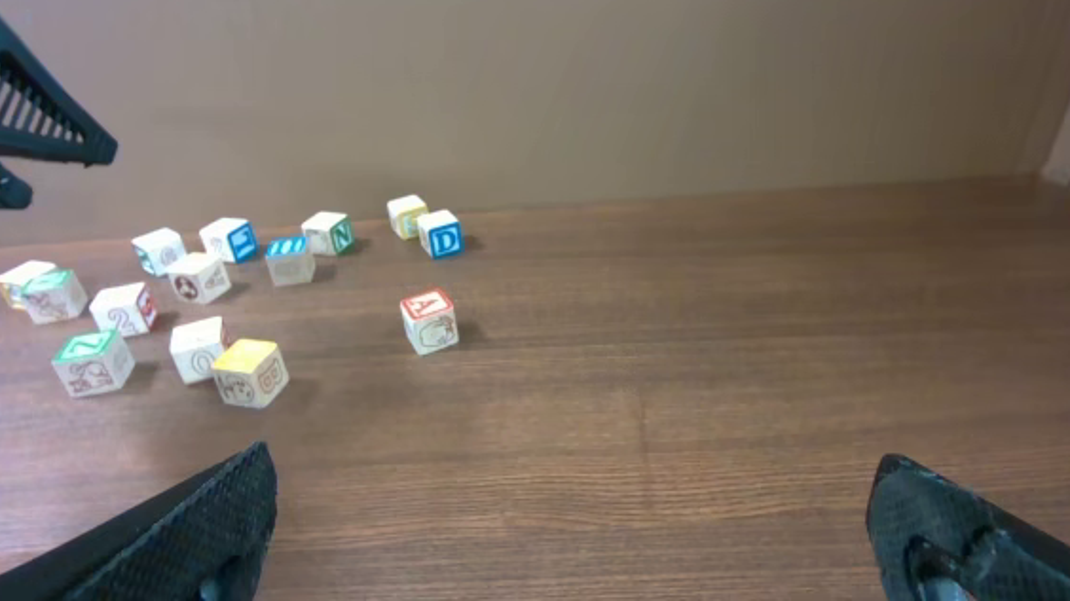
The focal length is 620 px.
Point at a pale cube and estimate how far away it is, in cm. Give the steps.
Pixel: (247, 370)
Opposite edges: (250, 340), (250, 406)
Size in the image = 406 - 340 = 66 px
True size ~ 4.1 cm
Depth = focal length * true size / size in the image = 620 * 4.1 / 66 = 38.5 cm
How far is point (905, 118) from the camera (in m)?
0.619
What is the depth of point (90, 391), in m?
0.404
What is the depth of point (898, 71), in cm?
59.4
